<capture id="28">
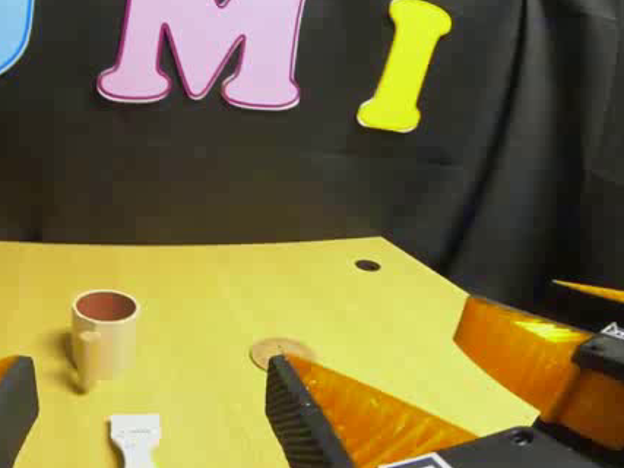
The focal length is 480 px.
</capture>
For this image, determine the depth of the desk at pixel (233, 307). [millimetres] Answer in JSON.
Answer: {"estimate_mm": 783}
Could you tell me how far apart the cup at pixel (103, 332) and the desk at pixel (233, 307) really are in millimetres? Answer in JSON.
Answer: {"estimate_mm": 316}
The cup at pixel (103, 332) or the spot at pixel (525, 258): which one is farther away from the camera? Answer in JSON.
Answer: {"estimate": "spot at pixel (525, 258)"}
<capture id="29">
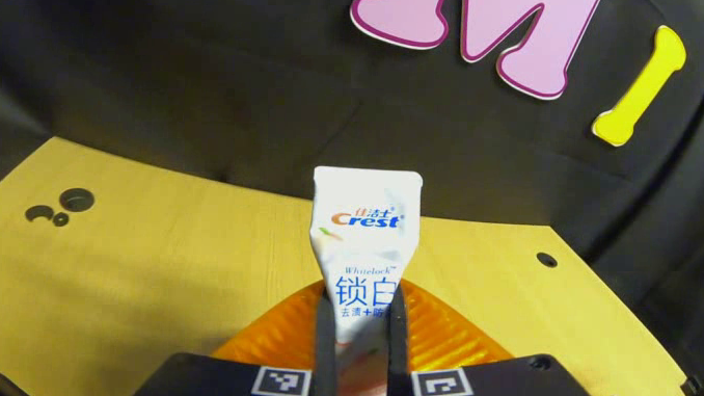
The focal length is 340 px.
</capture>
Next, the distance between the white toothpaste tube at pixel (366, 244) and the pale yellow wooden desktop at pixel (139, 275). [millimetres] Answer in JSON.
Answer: {"estimate_mm": 315}
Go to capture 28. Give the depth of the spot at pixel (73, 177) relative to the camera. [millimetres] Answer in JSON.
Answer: {"estimate_mm": 756}
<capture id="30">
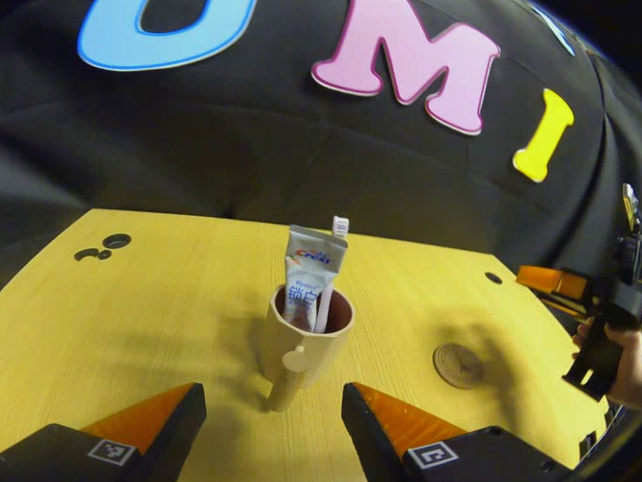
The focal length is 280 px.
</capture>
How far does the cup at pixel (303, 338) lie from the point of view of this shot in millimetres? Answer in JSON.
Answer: {"estimate_mm": 201}
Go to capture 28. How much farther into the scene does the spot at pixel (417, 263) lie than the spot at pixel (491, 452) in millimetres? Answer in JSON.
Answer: {"estimate_mm": 1007}
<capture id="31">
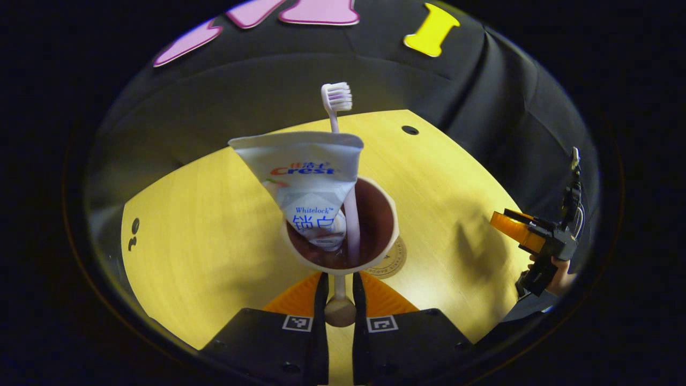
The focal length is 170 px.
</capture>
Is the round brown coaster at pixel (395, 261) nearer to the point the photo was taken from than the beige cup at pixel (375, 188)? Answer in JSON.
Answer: {"estimate": false}
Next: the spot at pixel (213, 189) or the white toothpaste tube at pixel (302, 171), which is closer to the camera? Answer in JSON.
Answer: {"estimate": "white toothpaste tube at pixel (302, 171)"}
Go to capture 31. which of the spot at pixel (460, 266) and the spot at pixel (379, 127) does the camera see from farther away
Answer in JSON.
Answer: {"estimate": "spot at pixel (379, 127)"}
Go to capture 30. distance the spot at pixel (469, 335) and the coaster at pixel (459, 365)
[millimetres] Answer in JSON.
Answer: {"estimate_mm": 84}
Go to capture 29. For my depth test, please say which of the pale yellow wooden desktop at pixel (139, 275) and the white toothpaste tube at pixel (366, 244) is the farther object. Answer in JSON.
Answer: {"estimate": "pale yellow wooden desktop"}
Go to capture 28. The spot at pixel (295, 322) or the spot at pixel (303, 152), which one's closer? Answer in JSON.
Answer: {"estimate": "spot at pixel (295, 322)"}
